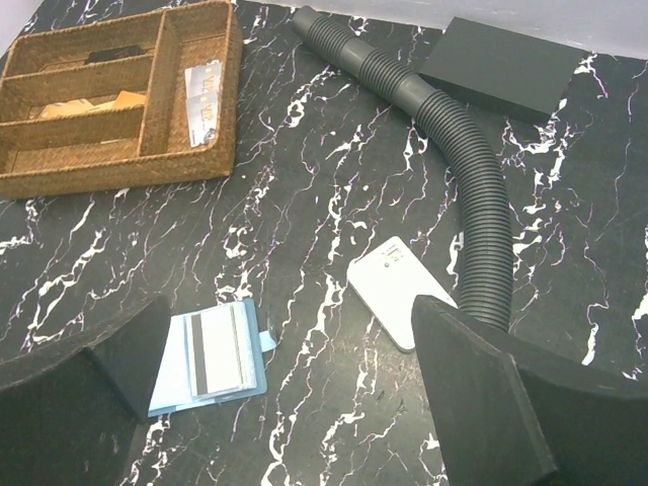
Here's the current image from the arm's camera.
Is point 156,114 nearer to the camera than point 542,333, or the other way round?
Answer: point 542,333
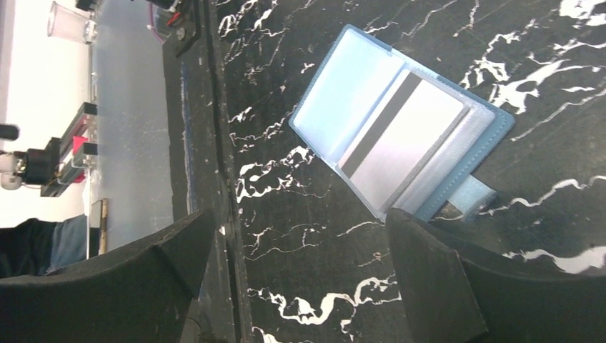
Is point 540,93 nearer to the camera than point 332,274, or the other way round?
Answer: point 540,93
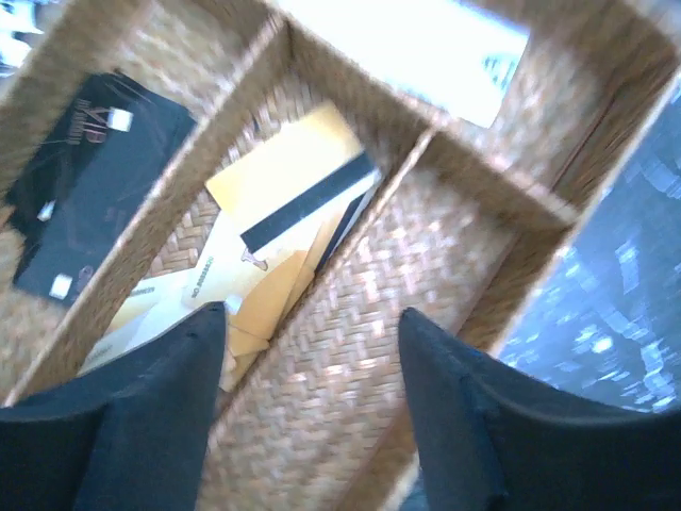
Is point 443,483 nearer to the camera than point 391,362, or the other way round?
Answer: point 443,483
